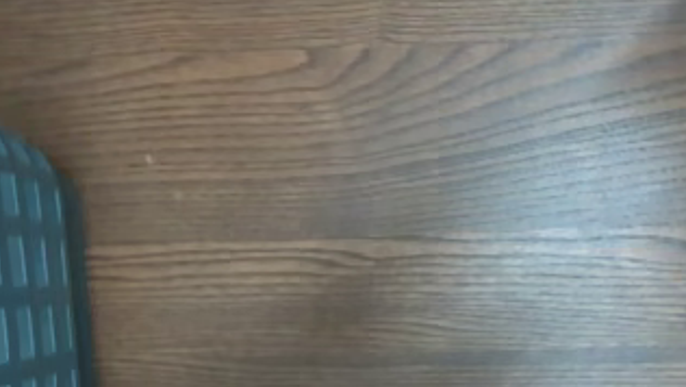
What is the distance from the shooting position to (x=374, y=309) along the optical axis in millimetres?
439

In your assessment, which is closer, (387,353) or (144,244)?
(387,353)

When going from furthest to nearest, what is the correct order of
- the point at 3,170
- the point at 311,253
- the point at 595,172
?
the point at 311,253, the point at 595,172, the point at 3,170

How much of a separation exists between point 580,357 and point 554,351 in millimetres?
16

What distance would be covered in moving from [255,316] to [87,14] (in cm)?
23.1

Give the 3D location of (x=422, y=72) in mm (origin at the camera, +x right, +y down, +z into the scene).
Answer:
(52, -76, 451)

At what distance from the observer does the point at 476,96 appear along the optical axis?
442 millimetres

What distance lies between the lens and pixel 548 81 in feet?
1.425

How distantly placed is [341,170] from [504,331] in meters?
0.143

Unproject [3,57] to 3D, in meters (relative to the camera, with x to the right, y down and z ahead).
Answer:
(-0.223, -0.090, 0.507)

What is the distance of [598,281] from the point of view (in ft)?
1.357

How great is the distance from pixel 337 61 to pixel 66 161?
190 mm

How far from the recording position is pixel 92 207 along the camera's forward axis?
1.584 ft

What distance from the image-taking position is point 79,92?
0.494 meters

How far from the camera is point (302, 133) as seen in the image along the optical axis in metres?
0.461

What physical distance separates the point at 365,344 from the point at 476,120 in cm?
15.6

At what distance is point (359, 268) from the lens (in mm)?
444

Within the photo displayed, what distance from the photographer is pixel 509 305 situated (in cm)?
42.2

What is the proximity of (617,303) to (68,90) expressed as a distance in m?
0.380

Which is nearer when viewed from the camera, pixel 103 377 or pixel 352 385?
pixel 352 385

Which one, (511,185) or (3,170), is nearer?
(3,170)

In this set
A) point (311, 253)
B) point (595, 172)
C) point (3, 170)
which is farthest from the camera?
point (311, 253)

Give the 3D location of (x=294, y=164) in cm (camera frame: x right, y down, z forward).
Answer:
(-2.9, -1.8, 46.0)
